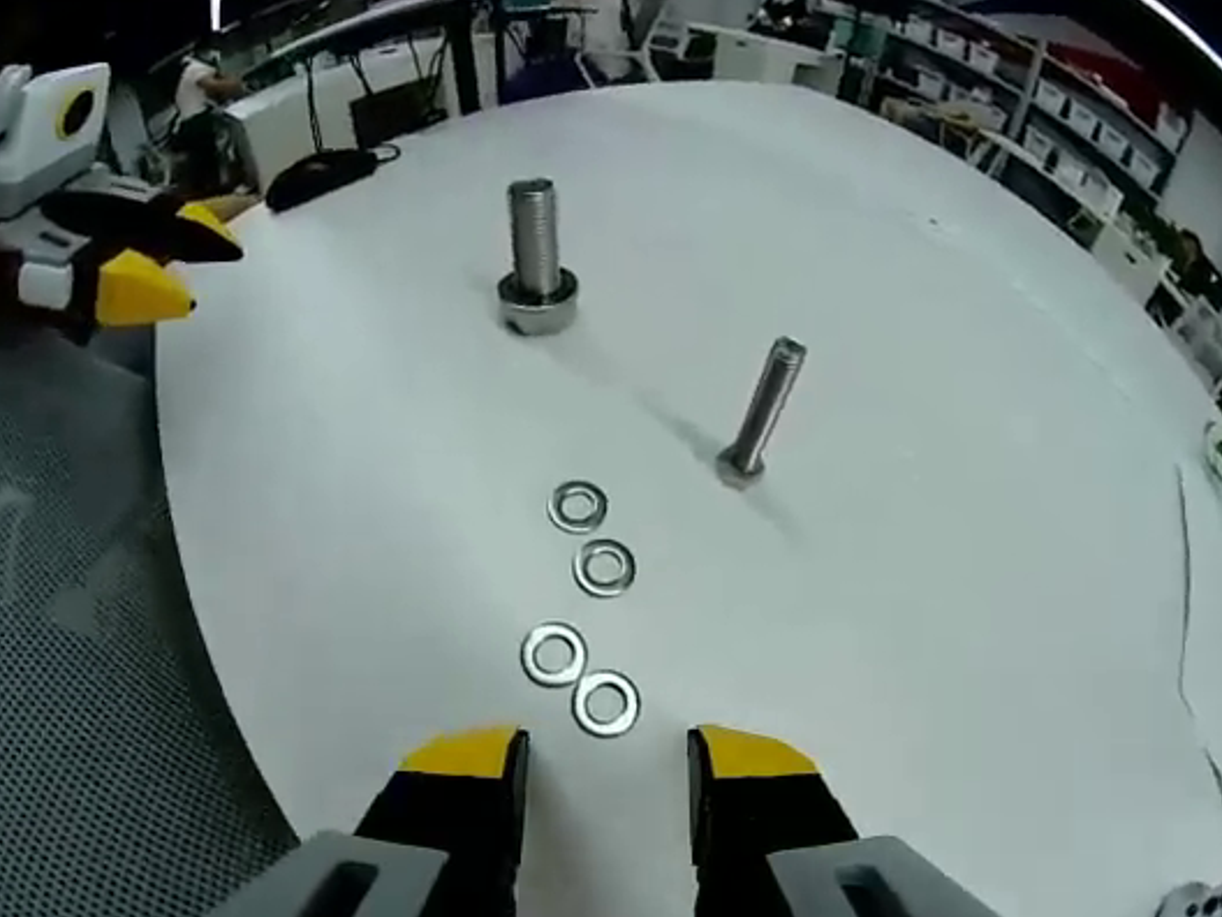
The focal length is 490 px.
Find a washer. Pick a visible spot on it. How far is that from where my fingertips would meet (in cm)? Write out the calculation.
Where the fingertips would meet: pixel (627, 717), depth ≈ 12.8 cm
Washer: pixel (593, 681), depth ≈ 13.7 cm
Forward = object depth - fingertip depth = 13.7 - 12.8 = 0.9 cm
Right of the fingertips ≈ -0.9 cm
Down from the fingertips ≈ -0.7 cm
Straight-line distance = sqrt(forward^2 + right^2 + down^2) = sqrt(0.9^2 + (-0.9)^2 + (-0.7)^2) = 1.5 cm
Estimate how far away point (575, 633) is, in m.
0.144
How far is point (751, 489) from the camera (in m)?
0.168
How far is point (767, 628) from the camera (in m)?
0.144
